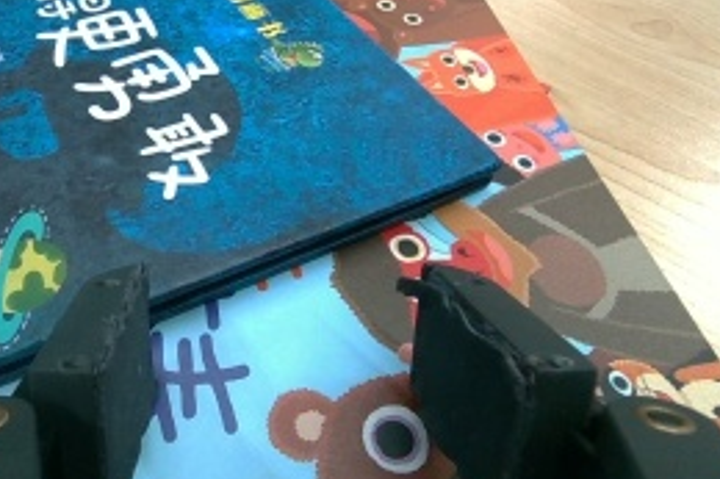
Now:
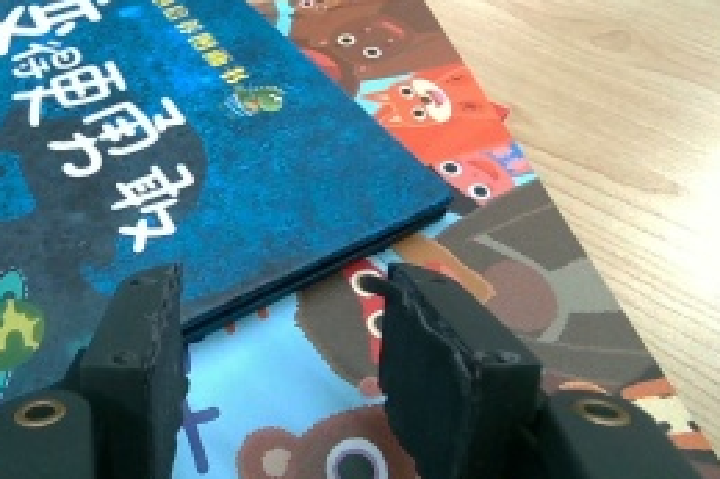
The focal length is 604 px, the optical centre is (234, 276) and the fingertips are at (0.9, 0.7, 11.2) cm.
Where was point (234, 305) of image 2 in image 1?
[267, 261]
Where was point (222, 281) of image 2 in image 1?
[258, 232]
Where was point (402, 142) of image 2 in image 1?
[447, 107]
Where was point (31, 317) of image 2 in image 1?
[53, 258]
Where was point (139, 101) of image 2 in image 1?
[171, 48]
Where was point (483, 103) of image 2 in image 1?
[527, 76]
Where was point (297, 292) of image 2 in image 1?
[333, 252]
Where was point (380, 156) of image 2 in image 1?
[425, 118]
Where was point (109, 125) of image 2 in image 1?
[139, 71]
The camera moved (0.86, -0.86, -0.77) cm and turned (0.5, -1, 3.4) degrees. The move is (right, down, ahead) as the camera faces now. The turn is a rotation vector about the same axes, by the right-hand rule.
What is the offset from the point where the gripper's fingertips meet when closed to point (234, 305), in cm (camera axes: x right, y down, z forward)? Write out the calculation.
Same point in image 1: (267, 261)
Lens distortion: small
With the camera's turn undone = (267, 261) rotated by (-0.5, 1, -3.4) degrees = (277, 264)
Shift in x = 277 - 234 = 43 px
Pixels from centre = 277 - 234 = 43 px
Depth = (focal length · move right - pixels from centre · move ahead) / shift = (604 · 0.86 - 43 · (-0.77)) / 43 = (519.44 - (-33.11)) / 43 = 552.55 / 43 = 12.8 cm
Right of the camera = (x - centre x) · depth / focal length = (234 - 234) · 12.8 / 604 = 0.0 cm
Down from the camera = (y - centre y) · depth / focal length = (305 - 276) · 12.8 / 604 = 0.6 cm
Offset = (right, down, depth) - fingertips = (0.0, 0.6, 12.8) - (0.9, 0.7, 11.2) = (-0.9, -0.1, 1.6) cm
Between the fingers? no
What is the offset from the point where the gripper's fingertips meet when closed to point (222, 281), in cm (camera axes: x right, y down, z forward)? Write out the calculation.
Same point in image 1: (258, 232)
Lens distortion: small
With the camera's turn undone = (258, 232) rotated by (-0.5, 1, -3.4) degrees = (266, 236)
Shift in y = 236 - 281 = -45 px
Pixels from centre = 236 - 276 = -40 px
Depth = (focal length · move down - pixels from centre · move ahead) / shift = (604 · (-0.86) - (-40) · (-0.77)) / (-45) = (-519.44 - 30.8) / (-45) = -550.24 / (-45) = 12.2 cm
Right of the camera = (x - centre x) · depth / focal length = (222 - 234) · 12.2 / 604 = -0.2 cm
Down from the camera = (y - centre y) · depth / focal length = (281 - 276) · 12.2 / 604 = 0.1 cm
Offset = (right, down, depth) - fingertips = (-0.2, 0.1, 12.2) - (0.9, 0.7, 11.2) = (-1.1, -0.6, 1.0) cm
Between the fingers? maybe
